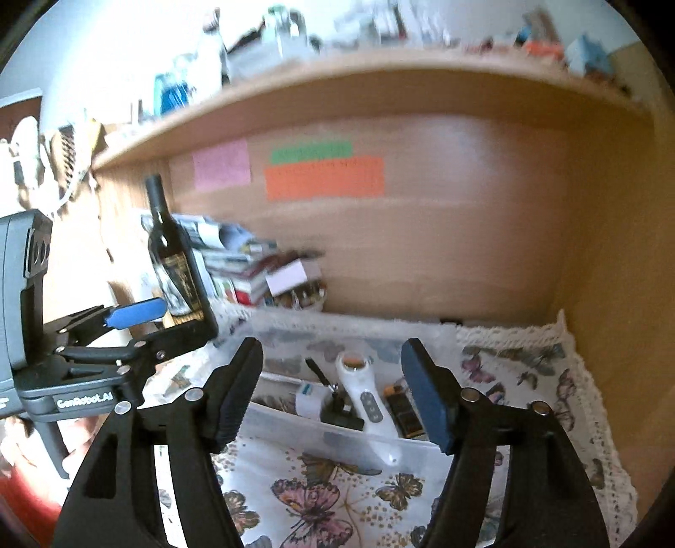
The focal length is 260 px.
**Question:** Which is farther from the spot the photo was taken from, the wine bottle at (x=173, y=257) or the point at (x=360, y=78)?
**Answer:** wine bottle at (x=173, y=257)

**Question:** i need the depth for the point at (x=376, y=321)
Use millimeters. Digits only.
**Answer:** 392

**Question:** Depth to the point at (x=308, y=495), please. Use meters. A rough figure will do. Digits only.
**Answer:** 0.17

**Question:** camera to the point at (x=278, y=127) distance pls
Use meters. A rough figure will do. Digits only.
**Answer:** 0.37

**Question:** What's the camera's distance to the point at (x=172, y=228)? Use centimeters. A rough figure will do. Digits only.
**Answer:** 33

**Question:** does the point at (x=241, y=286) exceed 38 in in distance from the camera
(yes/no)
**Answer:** no

